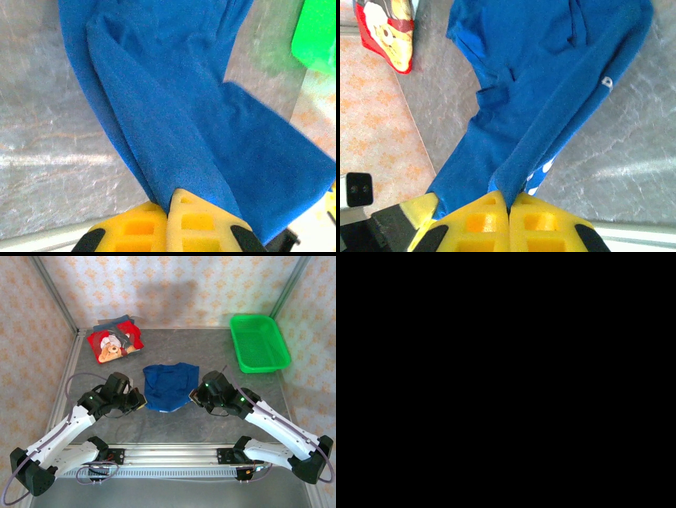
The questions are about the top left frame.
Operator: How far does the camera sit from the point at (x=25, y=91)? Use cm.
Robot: Its depth is about 18.3 centimetres.
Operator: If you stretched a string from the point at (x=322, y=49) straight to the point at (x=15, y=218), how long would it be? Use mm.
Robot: Best guess: 614 millimetres.
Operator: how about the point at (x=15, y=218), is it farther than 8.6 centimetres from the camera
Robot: Yes.
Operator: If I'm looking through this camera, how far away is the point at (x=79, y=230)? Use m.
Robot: Somewhere near 0.254 metres.
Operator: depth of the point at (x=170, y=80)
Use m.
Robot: Maybe 0.267 metres.
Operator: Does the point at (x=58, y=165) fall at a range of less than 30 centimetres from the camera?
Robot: Yes.
